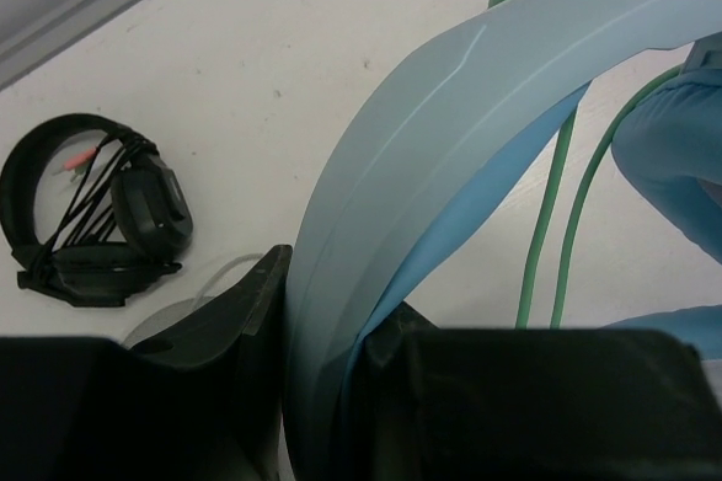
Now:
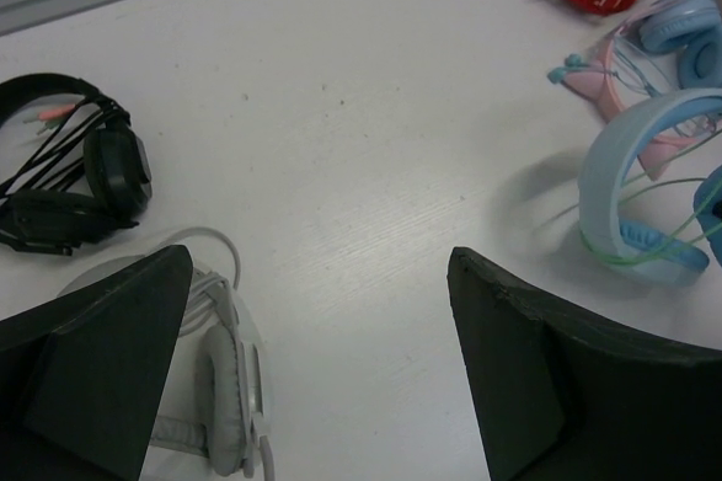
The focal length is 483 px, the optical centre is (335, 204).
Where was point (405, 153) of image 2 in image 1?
hidden
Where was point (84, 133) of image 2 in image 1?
[110, 176]
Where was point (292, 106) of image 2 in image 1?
[331, 94]
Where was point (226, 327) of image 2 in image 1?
hidden
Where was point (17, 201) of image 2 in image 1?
[59, 263]
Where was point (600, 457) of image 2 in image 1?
on the gripper
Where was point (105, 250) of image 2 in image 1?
[159, 289]
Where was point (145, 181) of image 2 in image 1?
[180, 218]
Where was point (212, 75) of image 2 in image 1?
[237, 75]
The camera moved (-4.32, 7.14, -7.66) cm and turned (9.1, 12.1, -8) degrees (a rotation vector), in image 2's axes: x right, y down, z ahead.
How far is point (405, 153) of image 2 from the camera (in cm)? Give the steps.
Same point in image 1: hidden, so can't triangulate
Depth ≈ 54.0 cm
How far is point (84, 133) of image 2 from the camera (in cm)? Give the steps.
Same point in image 1: (110, 176)
Lens distortion: small
With the camera's turn undone = (110, 176) rotated by (-9.1, -12.1, 8) degrees = (-28, 211)
Parallax in x = -28 − 84 = -112 px
Pixels from centre = -28 − 335 = -363 px
Depth = (focal length × move right − pixels from centre × move ahead) / parallax = (483 × (-4.32) − (-363) × (-7.66)) / (-112) = (-2086.56 − 2780.58) / (-112) = -4867.14 / (-112) = 43.5 cm
